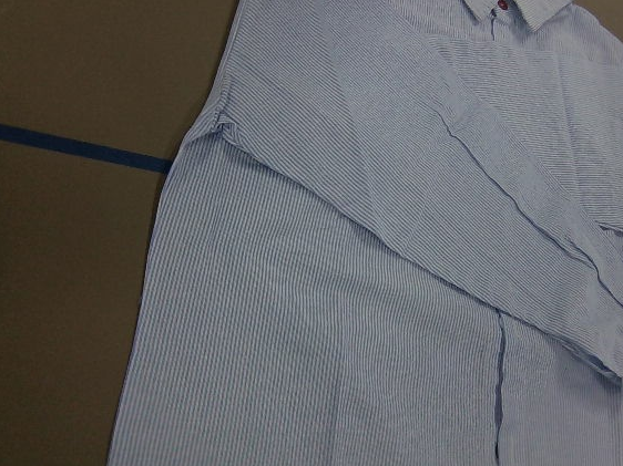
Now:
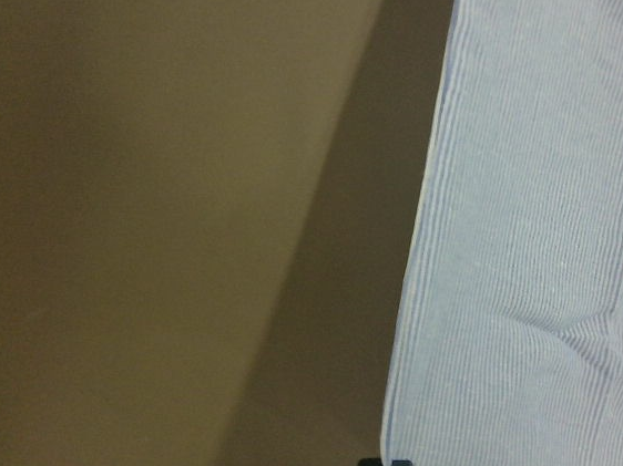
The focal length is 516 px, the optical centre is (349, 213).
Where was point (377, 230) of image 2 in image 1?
out of view
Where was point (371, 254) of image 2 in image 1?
out of view
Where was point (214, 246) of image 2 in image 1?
out of view
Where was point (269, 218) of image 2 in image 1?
out of view
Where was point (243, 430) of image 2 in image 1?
out of view
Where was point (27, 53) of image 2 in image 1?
out of view
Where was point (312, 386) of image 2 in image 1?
out of view
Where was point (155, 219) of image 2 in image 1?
out of view
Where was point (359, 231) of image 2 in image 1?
out of view
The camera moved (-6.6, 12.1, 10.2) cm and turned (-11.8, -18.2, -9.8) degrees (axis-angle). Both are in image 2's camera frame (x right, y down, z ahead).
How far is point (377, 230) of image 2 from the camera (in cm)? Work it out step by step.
Match in image 1: out of view, so can't triangulate
Depth by eye ≈ 22.1 cm
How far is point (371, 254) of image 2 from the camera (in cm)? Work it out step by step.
Match in image 1: out of view, so can't triangulate
Depth by eye ≈ 22.1 cm
